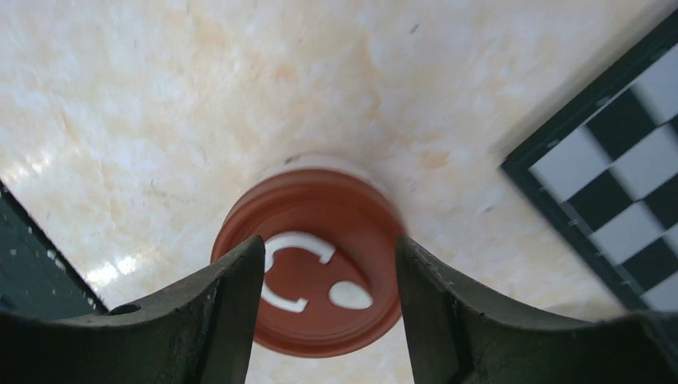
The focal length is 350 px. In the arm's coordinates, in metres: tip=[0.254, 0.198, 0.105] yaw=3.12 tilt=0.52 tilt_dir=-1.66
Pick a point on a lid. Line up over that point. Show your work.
Lid: pixel (325, 222)
Spot straight below the gripper: (328, 213)
Offset right in the image ~ -0.002 m
Offset up in the image ~ -0.004 m
Image right, in the arm's axes = (cos(yaw), sin(yaw)) = (cos(3.12), sin(3.12)) = (-1.000, 0.022)
Image up, in the arm's axes = (-sin(yaw), cos(yaw)) = (-0.022, -1.000)
Move = offset right * image right + offset up * image up = -0.002 * (-1.000, 0.022) + (-0.004) * (-0.022, -1.000) = (0.002, 0.004) m
New position = tip + move = (0.254, 0.198) + (0.002, 0.004) = (0.256, 0.202) m
Length of the move = sqrt(0.002**2 + 0.004**2) = 0.004 m
Lined up before moving (within 0.02 m)? 0.004 < 0.02, so yes
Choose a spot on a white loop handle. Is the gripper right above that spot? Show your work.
White loop handle: pixel (300, 240)
Spot straight below the gripper: (328, 213)
Offset right in the image ~ -0.015 m
Offset up in the image ~ -0.013 m
Image right, in the arm's axes = (cos(yaw), sin(yaw)) = (cos(3.12), sin(3.12)) = (-1.000, 0.022)
Image up, in the arm's axes = (-sin(yaw), cos(yaw)) = (-0.022, -1.000)
Move = offset right * image right + offset up * image up = -0.015 * (-1.000, 0.022) + (-0.013) * (-0.022, -1.000) = (0.015, 0.013) m
New position = tip + move = (0.254, 0.198) + (0.015, 0.013) = (0.269, 0.211) m
Length of the move = sqrt(0.015**2 + 0.013**2) = 0.01985 m
Lined up (within 0.02 m)? 0.01985 < 0.02, so yes
